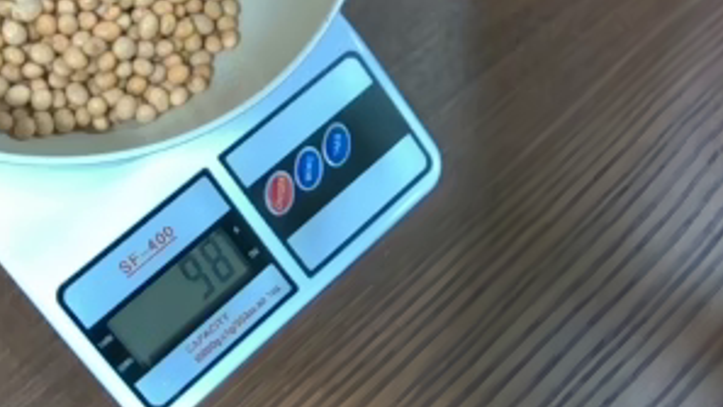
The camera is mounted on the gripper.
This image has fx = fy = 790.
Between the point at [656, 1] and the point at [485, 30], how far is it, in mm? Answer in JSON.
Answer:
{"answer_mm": 88}
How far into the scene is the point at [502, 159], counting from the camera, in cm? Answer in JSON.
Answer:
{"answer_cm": 33.9}
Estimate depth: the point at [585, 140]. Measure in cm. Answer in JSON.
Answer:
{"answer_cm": 35.4}
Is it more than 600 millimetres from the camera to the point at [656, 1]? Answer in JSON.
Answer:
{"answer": false}
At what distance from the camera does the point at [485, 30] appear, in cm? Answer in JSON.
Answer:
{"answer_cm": 34.4}
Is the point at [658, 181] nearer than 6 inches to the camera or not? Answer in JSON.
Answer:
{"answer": false}
